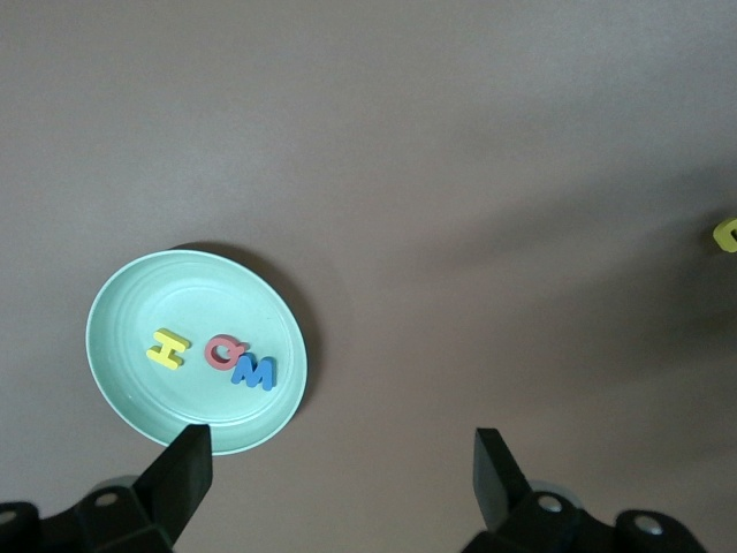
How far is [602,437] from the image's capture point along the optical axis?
0.425 m

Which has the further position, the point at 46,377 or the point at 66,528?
the point at 46,377

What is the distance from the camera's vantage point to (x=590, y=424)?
1.382 feet

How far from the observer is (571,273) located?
0.382 metres

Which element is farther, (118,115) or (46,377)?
(46,377)

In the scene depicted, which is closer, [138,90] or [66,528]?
[66,528]

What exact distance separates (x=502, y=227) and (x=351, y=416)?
0.225 meters

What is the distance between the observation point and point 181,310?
0.404 metres

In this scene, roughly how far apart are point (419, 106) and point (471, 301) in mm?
168

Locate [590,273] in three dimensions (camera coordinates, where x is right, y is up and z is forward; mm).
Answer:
(187, 7, 381)

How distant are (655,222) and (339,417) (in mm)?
328

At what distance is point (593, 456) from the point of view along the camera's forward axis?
0.431m

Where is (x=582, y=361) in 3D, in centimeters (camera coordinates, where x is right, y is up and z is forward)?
(19.1, -7.2, 40.3)

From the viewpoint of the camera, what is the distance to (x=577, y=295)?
38.7 centimetres

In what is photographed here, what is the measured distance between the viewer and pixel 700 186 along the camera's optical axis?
0.357 m

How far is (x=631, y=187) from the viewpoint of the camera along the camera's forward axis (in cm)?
35.9

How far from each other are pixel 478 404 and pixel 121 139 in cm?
39.1

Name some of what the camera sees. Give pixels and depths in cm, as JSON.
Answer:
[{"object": "mint plate", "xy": [138, 311], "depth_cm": 40.5}]
